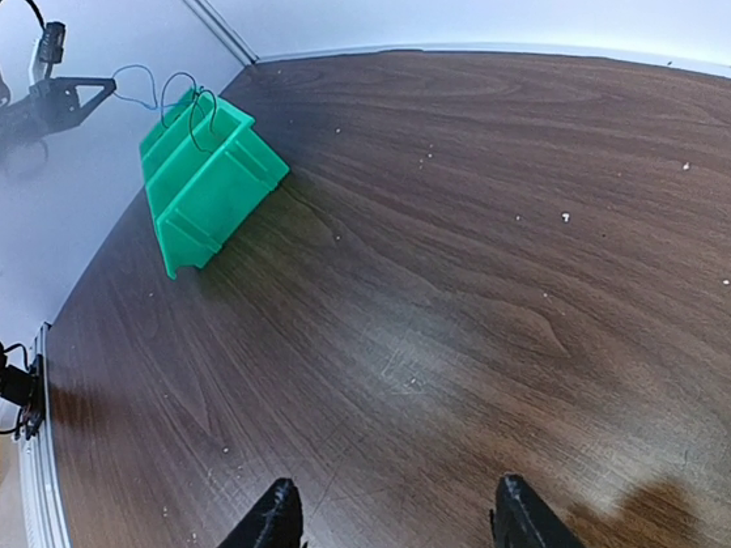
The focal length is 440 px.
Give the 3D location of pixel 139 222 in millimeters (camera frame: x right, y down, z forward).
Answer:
(-383, -84, 681)

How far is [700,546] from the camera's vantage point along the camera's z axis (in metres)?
0.127

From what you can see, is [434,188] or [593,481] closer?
[593,481]

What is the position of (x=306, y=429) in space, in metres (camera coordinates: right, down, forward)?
(-0.040, 0.103, 0.281)

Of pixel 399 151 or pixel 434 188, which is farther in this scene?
pixel 399 151

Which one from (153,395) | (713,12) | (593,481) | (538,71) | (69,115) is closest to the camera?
(593,481)

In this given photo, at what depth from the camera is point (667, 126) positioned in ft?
0.775

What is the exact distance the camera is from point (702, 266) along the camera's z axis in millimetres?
186

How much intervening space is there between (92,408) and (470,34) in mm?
635

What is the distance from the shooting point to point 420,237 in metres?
0.311

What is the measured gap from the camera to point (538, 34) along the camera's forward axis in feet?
1.199

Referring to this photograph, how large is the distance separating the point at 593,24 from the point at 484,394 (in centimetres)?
32.3

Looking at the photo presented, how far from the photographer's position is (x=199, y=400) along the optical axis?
14.08 inches

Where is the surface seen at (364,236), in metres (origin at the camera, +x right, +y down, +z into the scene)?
(-0.001, -0.029, 0.345)

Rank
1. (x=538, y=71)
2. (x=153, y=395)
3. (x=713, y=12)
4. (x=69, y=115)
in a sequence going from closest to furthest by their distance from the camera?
1. (x=713, y=12)
2. (x=538, y=71)
3. (x=153, y=395)
4. (x=69, y=115)

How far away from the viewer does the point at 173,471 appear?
13.05 inches

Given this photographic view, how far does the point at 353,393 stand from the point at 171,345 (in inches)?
9.65

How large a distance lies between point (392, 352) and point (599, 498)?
0.150 metres

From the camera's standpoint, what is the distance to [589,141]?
268mm

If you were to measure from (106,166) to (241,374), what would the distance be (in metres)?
0.679

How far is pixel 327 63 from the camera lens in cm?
57.9

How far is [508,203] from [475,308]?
0.078 m

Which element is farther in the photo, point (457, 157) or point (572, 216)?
point (457, 157)
